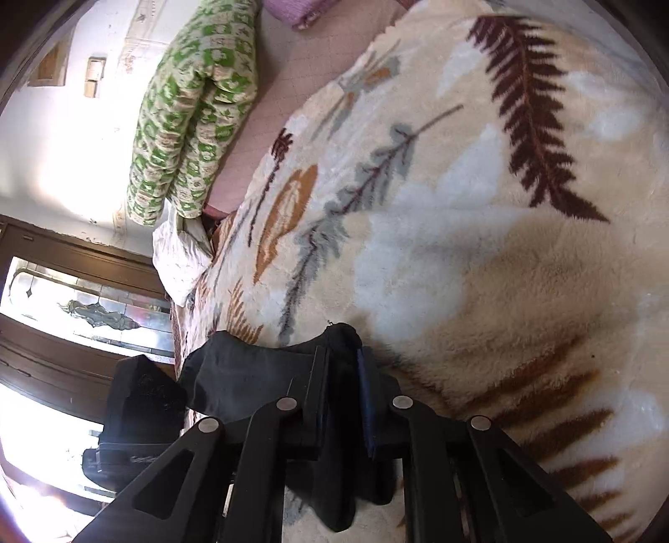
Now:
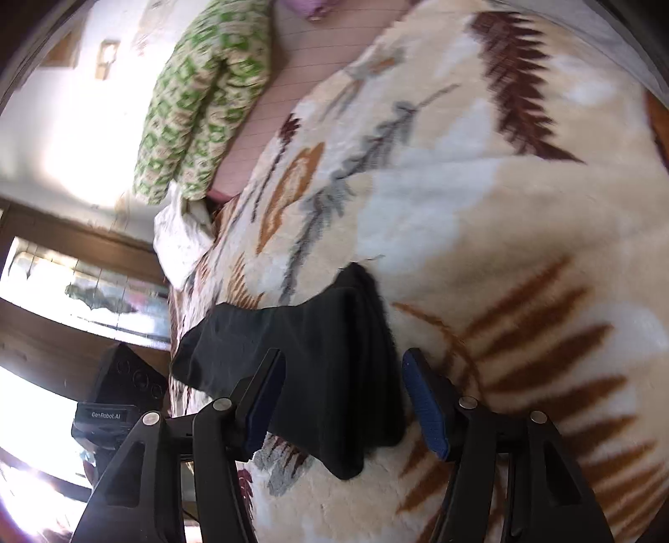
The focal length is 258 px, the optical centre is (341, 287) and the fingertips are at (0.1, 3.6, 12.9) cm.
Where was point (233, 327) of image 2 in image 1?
[234, 361]
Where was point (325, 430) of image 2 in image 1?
[324, 477]
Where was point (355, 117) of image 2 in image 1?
[349, 138]
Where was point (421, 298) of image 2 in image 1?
[421, 366]
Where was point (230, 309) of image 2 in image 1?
[229, 340]
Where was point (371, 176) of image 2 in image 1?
[367, 219]
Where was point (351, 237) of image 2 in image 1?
[347, 283]
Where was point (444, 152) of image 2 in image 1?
[448, 194]
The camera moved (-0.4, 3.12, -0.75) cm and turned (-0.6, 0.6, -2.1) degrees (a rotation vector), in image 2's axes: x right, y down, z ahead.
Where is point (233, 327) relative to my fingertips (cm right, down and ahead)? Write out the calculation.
Match in image 1: (234, 361)
Lens distortion: too large to triangulate
Depth by eye ≈ 28.9 cm
Right of the camera ≈ -12.9 cm
Down from the camera ≈ 4.8 cm
From the fingertips = (right, down, depth) - fingertips = (-12.9, 4.8, 28.9) - (0.1, 3.6, 12.9) = (-13.0, 1.2, 16.0) cm
Would the fingertips close on that exact spot? no
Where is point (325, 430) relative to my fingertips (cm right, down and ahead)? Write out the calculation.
Match in image 1: (324, 477)
Lens distortion: too large to triangulate
Depth by eye ≈ 11.6 cm
Right of the camera ≈ -0.8 cm
Down from the camera ≈ 7.2 cm
From the fingertips = (right, down, depth) - fingertips = (-0.8, 7.2, 11.6) - (0.1, 3.6, 12.9) = (-0.9, 3.6, -1.3) cm
Would the fingertips close on that exact spot? no
